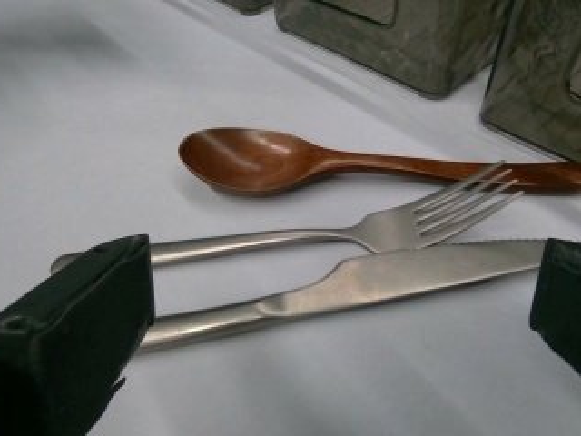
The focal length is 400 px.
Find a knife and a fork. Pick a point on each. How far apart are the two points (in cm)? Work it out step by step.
Knife: at (374, 278), depth: about 15.0 cm
Fork: at (413, 226), depth: about 16.5 cm
Gap across the image: about 2.7 cm
Depth gap = 16.5 - 15.0 = 1.5 cm
Straight-line distance = sqrt(gap across the image^2 + depth gap^2) = sqrt(2.7^2 + 1.5^2) = 3.1 cm
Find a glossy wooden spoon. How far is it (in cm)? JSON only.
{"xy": [251, 162], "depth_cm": 18.9}
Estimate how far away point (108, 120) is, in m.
0.24
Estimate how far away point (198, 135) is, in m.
0.19
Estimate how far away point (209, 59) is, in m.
0.28
